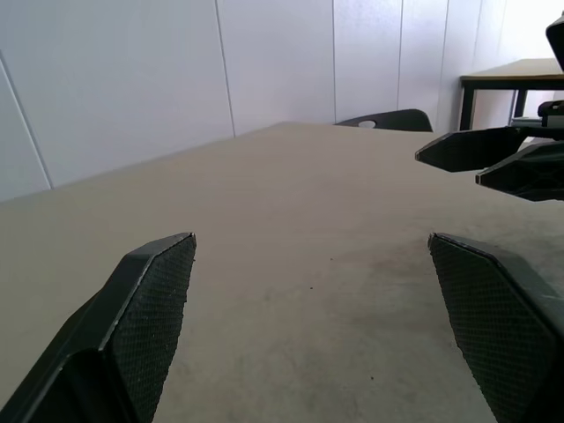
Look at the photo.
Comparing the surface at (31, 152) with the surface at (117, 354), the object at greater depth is the surface at (31, 152).
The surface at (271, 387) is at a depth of 17.7 cm.
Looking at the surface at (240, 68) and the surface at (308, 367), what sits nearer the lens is the surface at (308, 367).
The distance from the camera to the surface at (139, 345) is 6.9 cm.
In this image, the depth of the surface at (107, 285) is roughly 7.0 cm.
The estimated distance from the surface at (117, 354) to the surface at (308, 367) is 14.5 cm.
